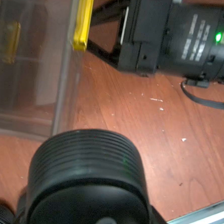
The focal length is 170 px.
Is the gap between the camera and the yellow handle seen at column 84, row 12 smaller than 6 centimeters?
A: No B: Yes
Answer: A
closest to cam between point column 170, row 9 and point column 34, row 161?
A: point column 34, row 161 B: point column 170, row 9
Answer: A
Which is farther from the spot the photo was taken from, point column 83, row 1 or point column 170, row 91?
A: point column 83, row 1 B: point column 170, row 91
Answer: B
